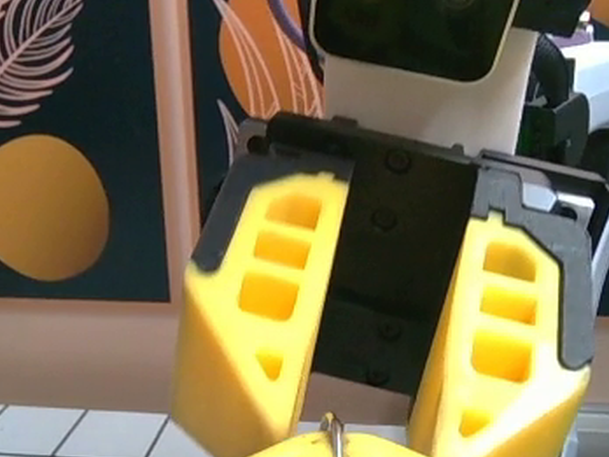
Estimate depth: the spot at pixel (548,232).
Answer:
14.8 centimetres.
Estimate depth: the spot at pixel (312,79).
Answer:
75.3 centimetres.
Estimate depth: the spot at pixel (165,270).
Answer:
83.9 centimetres.
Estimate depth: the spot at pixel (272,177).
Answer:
15.1 centimetres.
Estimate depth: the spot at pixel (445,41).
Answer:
15.4 centimetres.
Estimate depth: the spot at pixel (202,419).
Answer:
12.6 centimetres.
